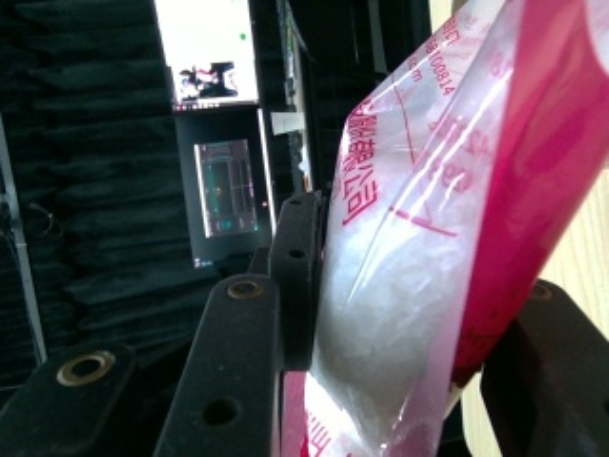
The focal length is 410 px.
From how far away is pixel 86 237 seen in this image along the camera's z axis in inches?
91.60

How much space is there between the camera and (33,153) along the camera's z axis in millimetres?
2281

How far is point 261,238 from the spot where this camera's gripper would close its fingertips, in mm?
1770

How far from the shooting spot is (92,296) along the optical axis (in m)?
2.366

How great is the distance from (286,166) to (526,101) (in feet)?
5.841

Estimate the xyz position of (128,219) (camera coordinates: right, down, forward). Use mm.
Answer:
(-942, -46, 2308)

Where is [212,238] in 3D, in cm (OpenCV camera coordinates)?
(-40.6, 4.7, 188.3)

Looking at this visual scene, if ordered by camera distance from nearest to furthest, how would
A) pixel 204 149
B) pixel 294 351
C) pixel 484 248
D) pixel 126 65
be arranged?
pixel 484 248 → pixel 294 351 → pixel 204 149 → pixel 126 65

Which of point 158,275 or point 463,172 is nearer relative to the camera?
point 463,172

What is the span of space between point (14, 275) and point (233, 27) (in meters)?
1.784

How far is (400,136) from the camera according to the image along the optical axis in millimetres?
77

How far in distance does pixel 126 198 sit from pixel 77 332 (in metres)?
0.801

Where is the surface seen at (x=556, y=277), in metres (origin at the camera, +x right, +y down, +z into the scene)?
(0.205, 0.039, 0.318)

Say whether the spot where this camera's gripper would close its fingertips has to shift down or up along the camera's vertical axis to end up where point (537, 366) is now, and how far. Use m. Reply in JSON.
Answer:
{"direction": "down", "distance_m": 0.019}

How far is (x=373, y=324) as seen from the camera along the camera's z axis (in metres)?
0.070

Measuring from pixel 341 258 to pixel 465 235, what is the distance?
0.95 inches

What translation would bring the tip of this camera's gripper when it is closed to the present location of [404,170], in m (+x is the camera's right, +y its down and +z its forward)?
(-0.002, -0.012, -0.039)

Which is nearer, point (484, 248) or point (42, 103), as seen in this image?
point (484, 248)

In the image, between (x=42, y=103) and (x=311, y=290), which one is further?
(x=42, y=103)

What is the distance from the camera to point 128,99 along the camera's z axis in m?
2.227

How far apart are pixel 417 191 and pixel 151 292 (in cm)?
247.2

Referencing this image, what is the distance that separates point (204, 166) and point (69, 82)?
0.998 metres

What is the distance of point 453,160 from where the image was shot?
0.060 metres

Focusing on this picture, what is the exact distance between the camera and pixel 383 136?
80 millimetres

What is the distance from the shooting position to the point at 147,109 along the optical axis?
222.9cm

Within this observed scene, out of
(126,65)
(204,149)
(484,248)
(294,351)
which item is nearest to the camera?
(484,248)

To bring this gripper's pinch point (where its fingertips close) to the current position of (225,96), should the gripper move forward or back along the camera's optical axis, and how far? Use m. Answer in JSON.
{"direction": "forward", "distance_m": 1.656}
